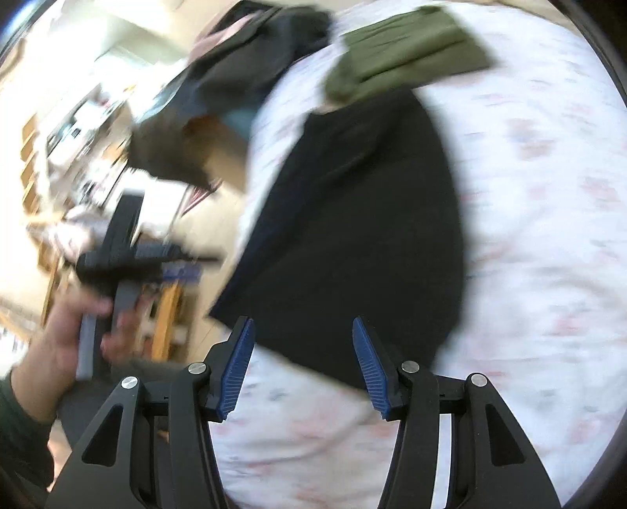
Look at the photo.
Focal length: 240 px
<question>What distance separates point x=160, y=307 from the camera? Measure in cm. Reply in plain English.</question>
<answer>140.5cm from the camera.</answer>
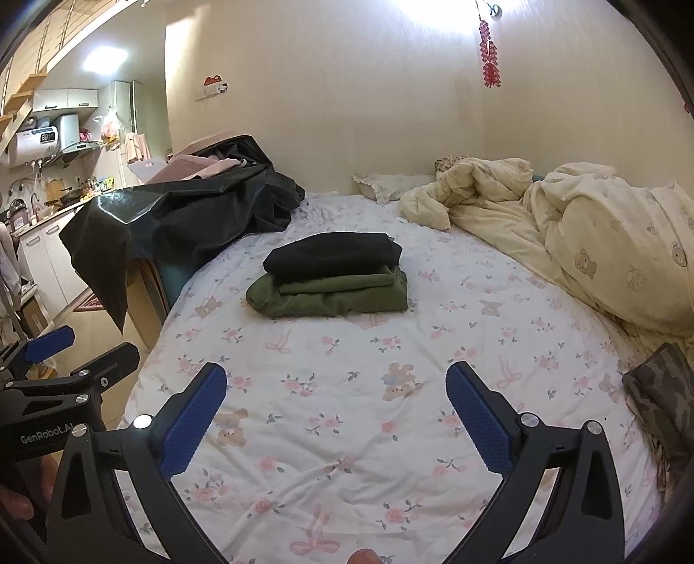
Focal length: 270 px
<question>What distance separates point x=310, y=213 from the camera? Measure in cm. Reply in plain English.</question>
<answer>124.0cm from the camera.</answer>
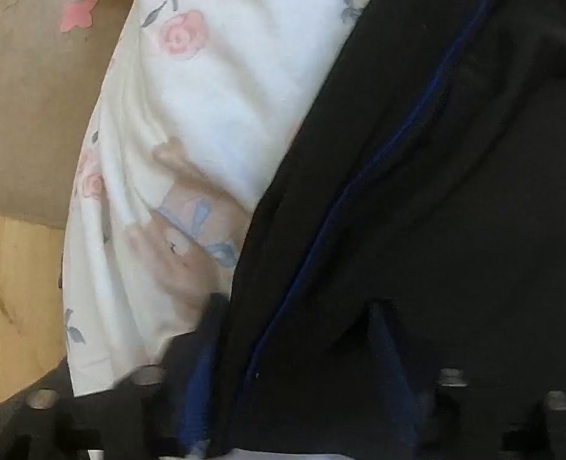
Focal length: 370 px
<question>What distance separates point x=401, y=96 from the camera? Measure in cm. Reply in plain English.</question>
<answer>11.3cm from the camera.</answer>
